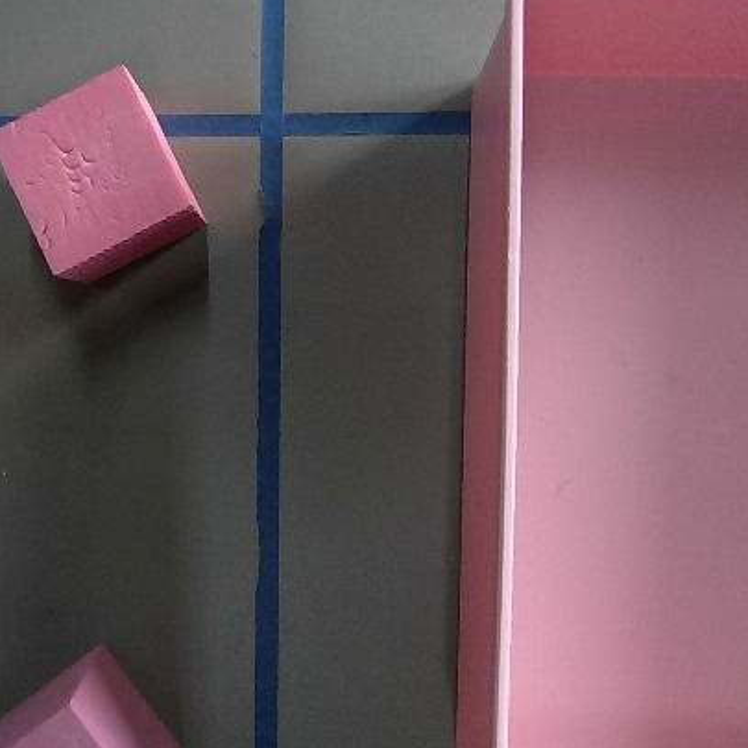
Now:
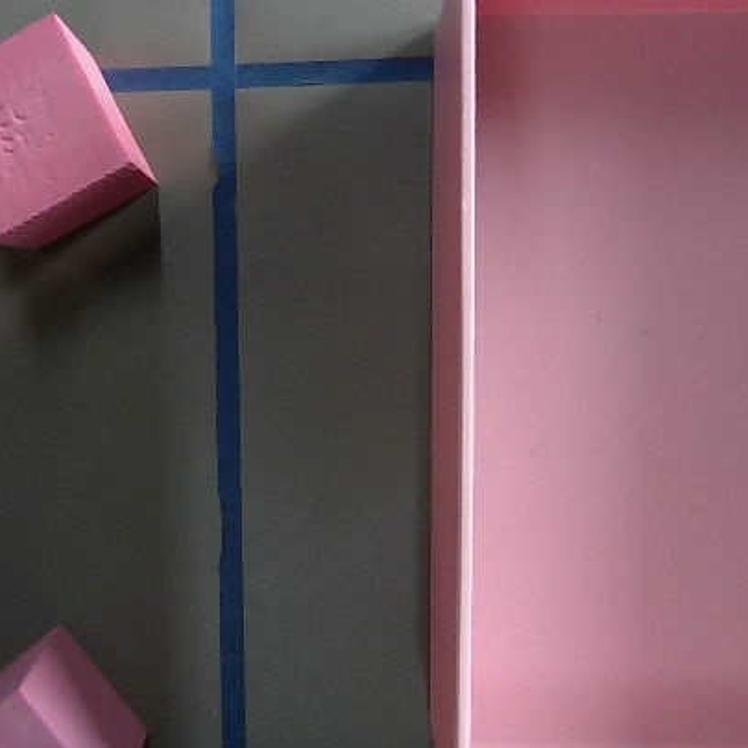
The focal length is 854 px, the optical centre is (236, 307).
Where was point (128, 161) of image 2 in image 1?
[188, 204]
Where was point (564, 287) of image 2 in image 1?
[591, 332]
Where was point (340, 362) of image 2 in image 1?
[377, 398]
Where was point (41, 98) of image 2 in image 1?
[108, 144]
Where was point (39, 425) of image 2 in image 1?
[87, 450]
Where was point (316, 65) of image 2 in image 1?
[360, 116]
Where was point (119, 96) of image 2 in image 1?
[173, 141]
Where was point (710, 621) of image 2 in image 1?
[726, 656]
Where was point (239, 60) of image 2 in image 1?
[287, 109]
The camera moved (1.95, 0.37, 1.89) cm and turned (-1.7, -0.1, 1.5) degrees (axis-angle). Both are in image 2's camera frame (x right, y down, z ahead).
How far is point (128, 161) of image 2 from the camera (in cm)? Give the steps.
Match in image 1: (188, 204)
Lens distortion: small
Without the rotation = (188, 204) rotated by (1.7, 0.1, -1.5) degrees = (186, 179)
Parallax in x = 186 - 128 = 58 px
Pixels from centre = 186 - 236 = -50 px
Depth = (focal length * move right - pixels from centre * move ahead) / parallax = (854 * 1.95 - (-50) * 1.89) / 58 = (1665.3 - (-94.5)) / 58 = 1759.8 / 58 = 30.3 cm
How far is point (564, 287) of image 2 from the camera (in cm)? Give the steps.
Match in image 1: (591, 332)
Lens distortion: small
Without the rotation = (591, 332) rotated by (1.7, 0.1, -1.5) degrees = (593, 297)
Parallax in x = 593 - 564 = 29 px
Pixels from centre = 593 - 236 = 357 px
Depth = (focal length * move right - pixels from centre * move ahead) / parallax = (854 * 1.95 - 357 * 1.89) / 29 = (1665.3 - 674.73) / 29 = 990.57 / 29 = 34.2 cm
